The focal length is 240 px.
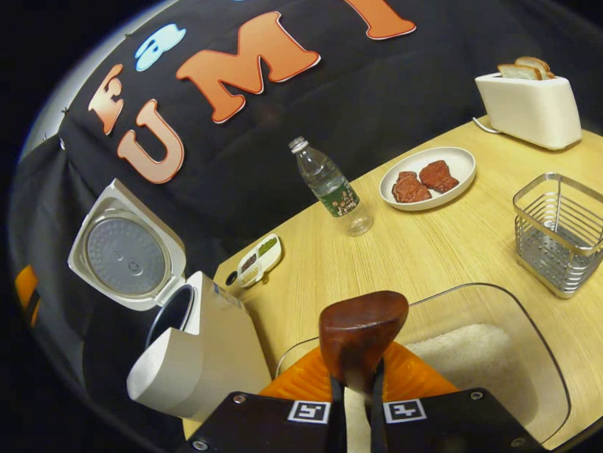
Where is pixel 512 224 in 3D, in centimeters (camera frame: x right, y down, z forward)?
(29.3, -0.7, 23.5)

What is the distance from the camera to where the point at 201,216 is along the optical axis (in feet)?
3.01

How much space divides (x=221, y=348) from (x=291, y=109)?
2.207 ft

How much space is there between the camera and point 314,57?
0.51 metres

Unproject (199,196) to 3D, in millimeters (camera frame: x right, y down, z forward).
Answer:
(-399, -128, 850)

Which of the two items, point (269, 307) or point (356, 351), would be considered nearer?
point (356, 351)

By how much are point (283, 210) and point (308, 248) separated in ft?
1.17

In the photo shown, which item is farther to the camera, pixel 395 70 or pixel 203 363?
pixel 395 70

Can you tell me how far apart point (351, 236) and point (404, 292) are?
20.3 centimetres

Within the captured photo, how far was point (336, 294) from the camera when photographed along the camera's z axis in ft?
1.25

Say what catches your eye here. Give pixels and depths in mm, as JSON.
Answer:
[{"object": "wooden spoon", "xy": [360, 336], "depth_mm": 67}]

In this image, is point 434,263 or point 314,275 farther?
point 314,275

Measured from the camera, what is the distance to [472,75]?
1.506ft

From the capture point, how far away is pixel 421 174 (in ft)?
1.47

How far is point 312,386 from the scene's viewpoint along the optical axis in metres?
0.08

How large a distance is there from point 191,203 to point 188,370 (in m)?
0.81

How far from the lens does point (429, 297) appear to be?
25.4 centimetres

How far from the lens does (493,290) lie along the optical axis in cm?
19.6
